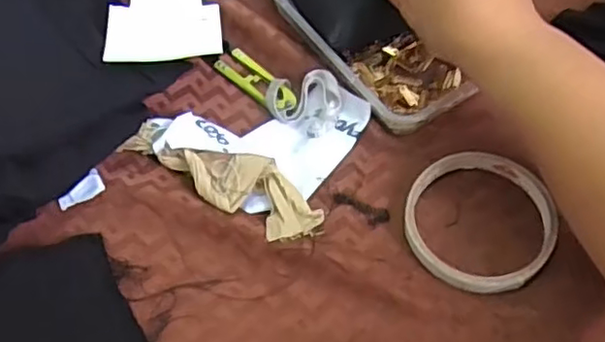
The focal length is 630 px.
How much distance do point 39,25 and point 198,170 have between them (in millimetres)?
143

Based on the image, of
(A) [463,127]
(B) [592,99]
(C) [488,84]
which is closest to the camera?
(B) [592,99]

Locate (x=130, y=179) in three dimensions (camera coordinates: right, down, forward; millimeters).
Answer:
(-110, 5, 400)

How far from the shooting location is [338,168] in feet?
1.30

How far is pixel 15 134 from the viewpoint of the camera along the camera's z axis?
359mm

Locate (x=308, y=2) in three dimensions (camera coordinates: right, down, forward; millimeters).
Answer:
(4, -118, 444)

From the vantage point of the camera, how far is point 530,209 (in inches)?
14.78

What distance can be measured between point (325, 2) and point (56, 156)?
208 mm

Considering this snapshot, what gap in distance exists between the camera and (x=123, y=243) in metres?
0.38

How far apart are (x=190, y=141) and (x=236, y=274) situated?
0.281 feet

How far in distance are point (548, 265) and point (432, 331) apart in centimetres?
7.8

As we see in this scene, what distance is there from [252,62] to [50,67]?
0.13 m

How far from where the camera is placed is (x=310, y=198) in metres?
0.38

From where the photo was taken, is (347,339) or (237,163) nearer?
(347,339)

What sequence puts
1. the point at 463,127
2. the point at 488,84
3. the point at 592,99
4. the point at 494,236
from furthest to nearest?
the point at 463,127
the point at 494,236
the point at 488,84
the point at 592,99

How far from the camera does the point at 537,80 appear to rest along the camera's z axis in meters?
0.32

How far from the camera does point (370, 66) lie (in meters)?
0.43

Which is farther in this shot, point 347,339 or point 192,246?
point 192,246

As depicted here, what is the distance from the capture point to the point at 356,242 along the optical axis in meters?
0.37

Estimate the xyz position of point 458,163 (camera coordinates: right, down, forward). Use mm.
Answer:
(94, -4, 385)

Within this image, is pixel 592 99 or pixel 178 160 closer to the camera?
pixel 592 99

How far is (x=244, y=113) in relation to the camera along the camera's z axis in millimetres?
425

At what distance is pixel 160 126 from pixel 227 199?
0.07 m
